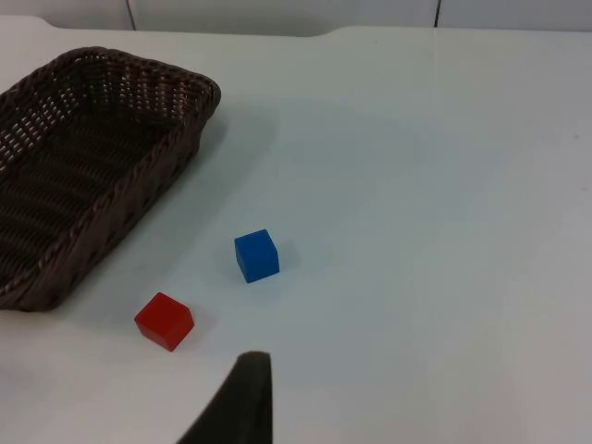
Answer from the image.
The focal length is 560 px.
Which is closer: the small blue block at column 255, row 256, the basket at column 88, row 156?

the small blue block

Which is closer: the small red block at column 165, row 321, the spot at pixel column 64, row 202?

the small red block at column 165, row 321

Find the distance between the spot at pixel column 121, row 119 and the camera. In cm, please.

59.7 cm

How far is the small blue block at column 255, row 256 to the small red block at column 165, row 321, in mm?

87 mm

